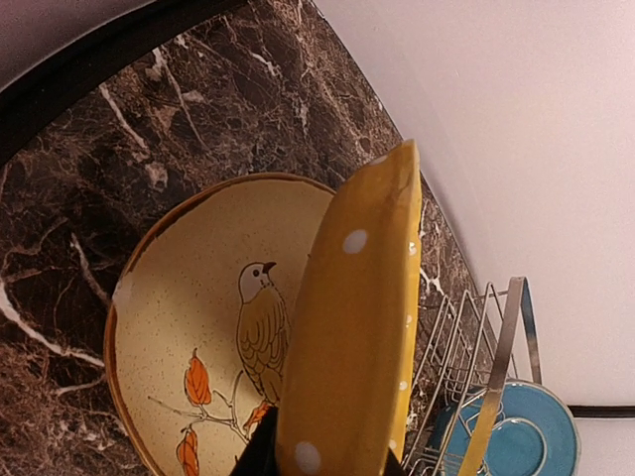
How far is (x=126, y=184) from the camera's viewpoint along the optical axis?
0.155 m

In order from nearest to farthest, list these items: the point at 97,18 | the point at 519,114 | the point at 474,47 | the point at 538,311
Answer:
1. the point at 97,18
2. the point at 474,47
3. the point at 519,114
4. the point at 538,311

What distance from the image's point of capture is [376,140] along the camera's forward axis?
0.320 meters

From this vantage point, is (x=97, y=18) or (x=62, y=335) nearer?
(x=62, y=335)

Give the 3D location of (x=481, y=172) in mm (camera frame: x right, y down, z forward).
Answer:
(212, -83, 377)

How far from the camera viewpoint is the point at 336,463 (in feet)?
0.184

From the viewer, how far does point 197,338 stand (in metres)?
0.152

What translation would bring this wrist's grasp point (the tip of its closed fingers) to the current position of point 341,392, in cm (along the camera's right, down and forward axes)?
(0.4, -2.4, -3.1)

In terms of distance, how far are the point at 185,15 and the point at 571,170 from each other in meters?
0.414

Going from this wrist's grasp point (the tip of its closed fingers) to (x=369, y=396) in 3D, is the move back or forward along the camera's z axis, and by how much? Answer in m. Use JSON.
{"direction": "back", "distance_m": 0.033}

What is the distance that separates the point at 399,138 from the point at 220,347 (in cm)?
29.2

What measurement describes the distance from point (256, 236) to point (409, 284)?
0.125 meters

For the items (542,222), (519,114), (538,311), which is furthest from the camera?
(538,311)

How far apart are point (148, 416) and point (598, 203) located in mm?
485

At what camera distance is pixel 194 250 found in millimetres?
151

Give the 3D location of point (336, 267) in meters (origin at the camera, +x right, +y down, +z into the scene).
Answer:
(0.006, 0.006, 0.073)

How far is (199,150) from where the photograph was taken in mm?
188

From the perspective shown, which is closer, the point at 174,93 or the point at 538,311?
the point at 174,93

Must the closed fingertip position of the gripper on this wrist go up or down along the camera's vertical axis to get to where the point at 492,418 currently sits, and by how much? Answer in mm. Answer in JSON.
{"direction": "down", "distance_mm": 73}

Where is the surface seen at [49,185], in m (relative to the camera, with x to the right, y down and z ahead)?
(-0.122, -0.025, 0.126)

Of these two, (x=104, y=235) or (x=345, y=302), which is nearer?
(x=345, y=302)

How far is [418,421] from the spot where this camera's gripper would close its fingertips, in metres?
0.311

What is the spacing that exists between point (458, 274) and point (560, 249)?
161 mm

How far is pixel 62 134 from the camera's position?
0.131 m

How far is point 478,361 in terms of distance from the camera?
489 millimetres

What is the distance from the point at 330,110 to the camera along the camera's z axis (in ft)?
0.902

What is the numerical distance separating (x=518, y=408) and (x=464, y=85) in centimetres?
36.1
